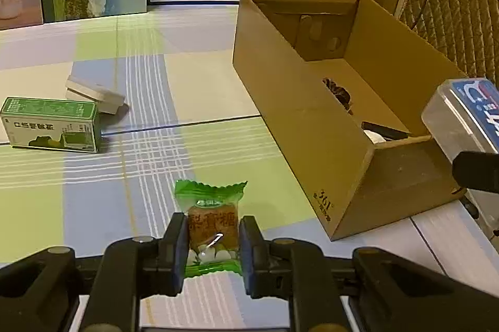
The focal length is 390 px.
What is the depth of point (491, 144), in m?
0.16
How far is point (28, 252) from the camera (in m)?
0.33
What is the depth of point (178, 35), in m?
0.66
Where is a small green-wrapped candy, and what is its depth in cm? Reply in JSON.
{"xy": [212, 223], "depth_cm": 14.7}
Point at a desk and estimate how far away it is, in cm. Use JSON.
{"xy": [18, 216], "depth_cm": 35.5}
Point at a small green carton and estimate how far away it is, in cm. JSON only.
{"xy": [52, 125], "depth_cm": 40.5}
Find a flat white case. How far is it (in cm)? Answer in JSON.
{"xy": [96, 94], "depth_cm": 43.6}
